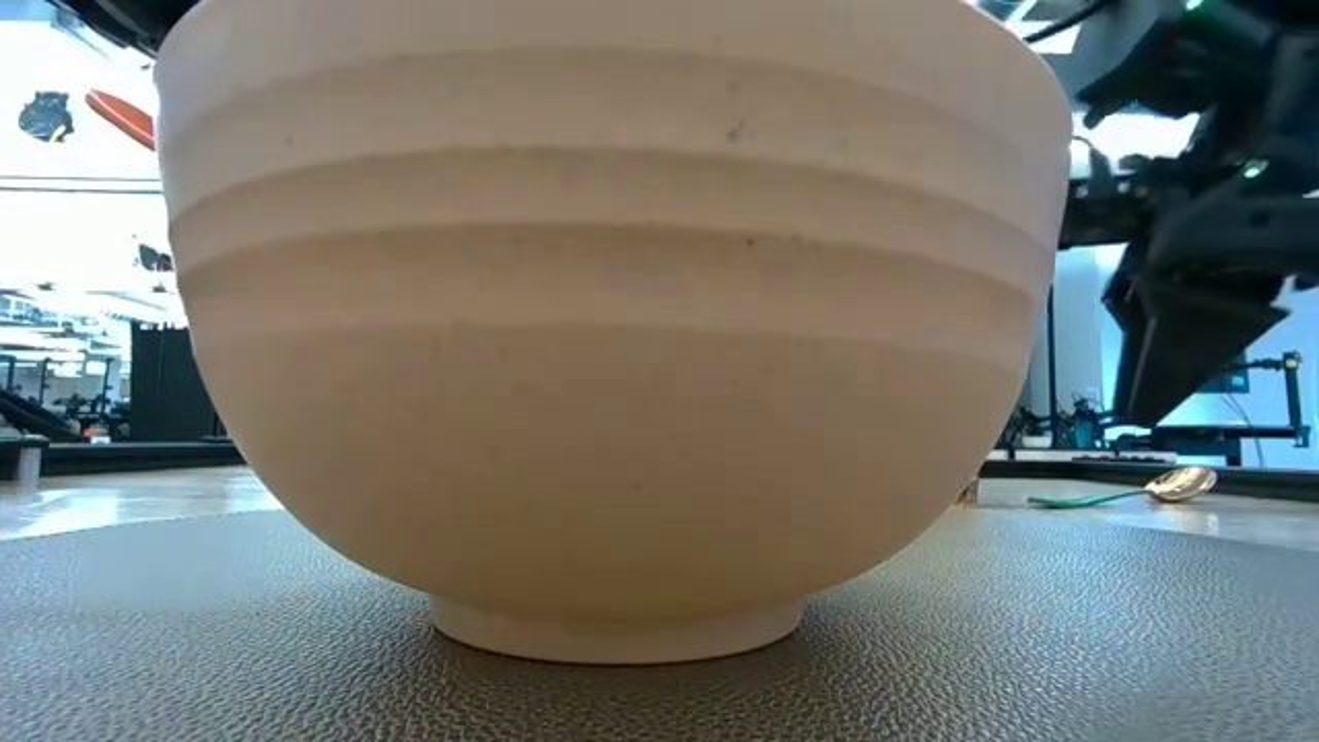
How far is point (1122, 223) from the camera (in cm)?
35.7
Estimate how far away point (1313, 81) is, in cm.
32.2
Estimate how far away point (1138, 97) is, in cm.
34.2
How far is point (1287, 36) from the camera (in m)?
0.327
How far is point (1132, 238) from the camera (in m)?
0.387
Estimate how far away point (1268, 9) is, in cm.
33.7
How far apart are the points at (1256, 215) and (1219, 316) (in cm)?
6.4
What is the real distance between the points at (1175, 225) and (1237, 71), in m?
0.096
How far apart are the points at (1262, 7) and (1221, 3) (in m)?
0.030
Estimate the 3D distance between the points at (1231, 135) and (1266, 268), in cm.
10.4
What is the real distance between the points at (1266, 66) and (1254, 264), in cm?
12.9
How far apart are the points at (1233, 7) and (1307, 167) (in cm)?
8.6
